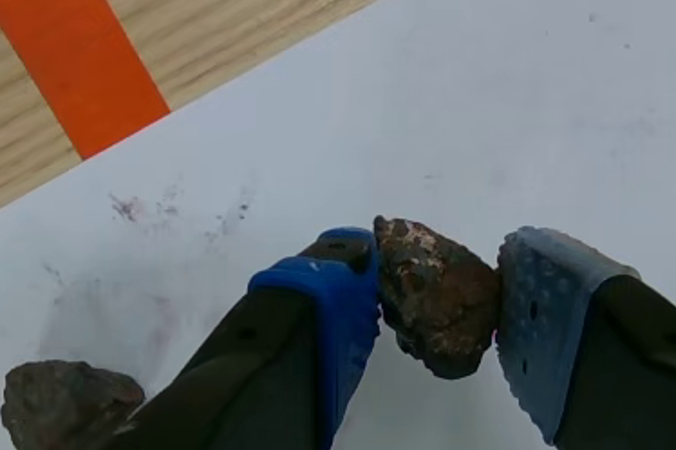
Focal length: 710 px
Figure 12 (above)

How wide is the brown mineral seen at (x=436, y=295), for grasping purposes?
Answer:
It's about 2.3 centimetres across.
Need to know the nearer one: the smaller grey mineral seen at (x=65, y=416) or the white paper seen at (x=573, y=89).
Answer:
The smaller grey mineral, I think.
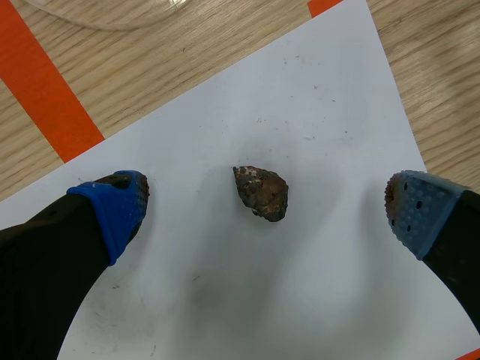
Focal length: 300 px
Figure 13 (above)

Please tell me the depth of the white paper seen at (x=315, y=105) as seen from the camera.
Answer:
Roughly 12.5 centimetres.
